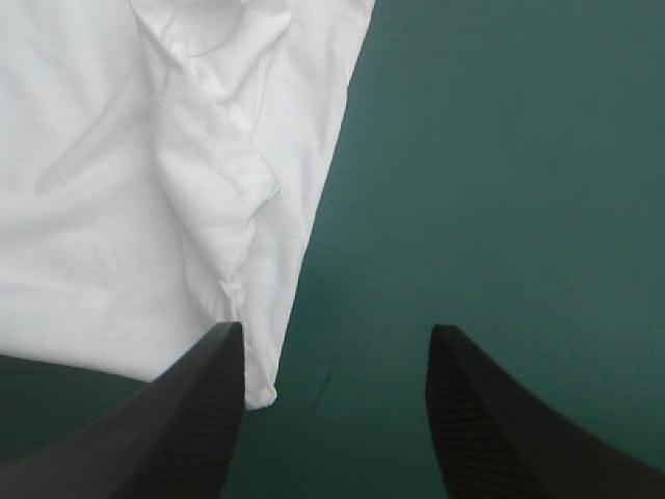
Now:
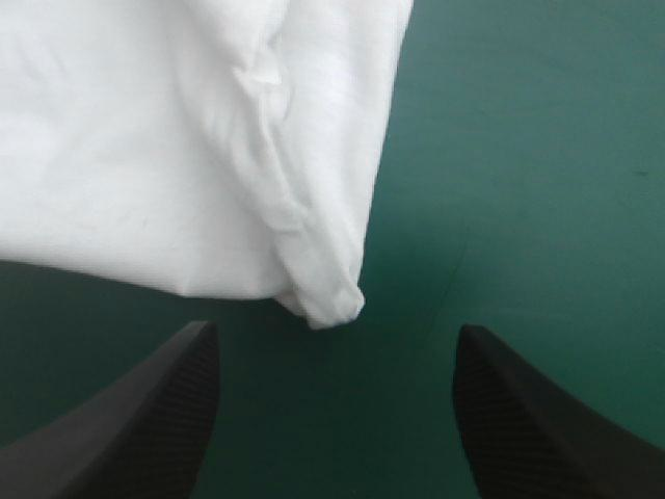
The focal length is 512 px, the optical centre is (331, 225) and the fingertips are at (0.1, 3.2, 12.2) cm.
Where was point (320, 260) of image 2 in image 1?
[254, 371]
